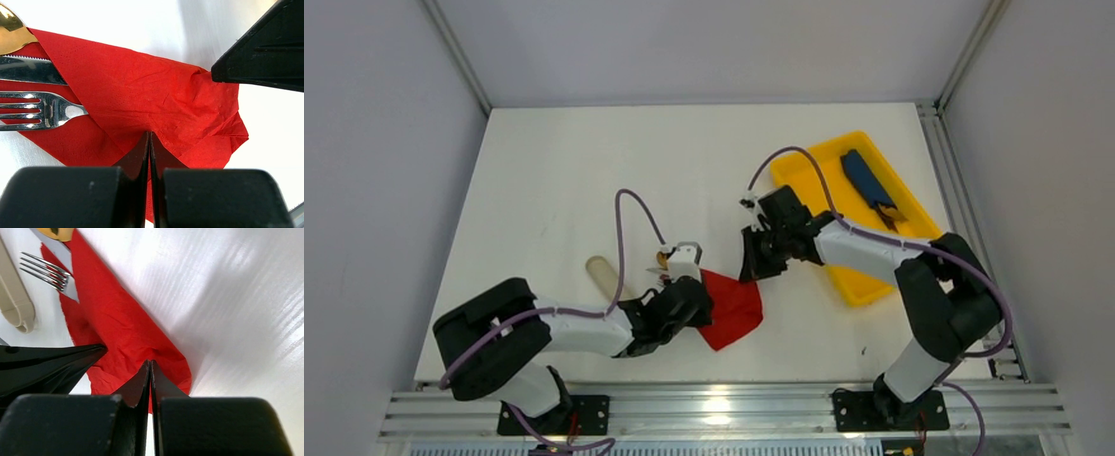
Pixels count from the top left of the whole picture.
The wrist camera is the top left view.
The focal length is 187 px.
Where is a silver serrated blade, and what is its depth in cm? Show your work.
Position in the image: (28, 71)
Opposite edges: (32, 82), (34, 57)
Apparent span = sqrt((34 - 32)**2 + (82 - 57)**2) = 25 px
Physical span ~ 1.7 cm
Distance = focal length * physical span / apparent span = 187 * 1.7 / 25 = 12.7 cm
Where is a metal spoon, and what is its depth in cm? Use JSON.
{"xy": [9, 28], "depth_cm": 11.9}
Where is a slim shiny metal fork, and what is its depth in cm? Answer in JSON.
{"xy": [42, 109], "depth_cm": 12.9}
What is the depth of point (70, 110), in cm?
13.5
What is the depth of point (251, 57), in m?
0.12
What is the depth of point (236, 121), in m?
0.18
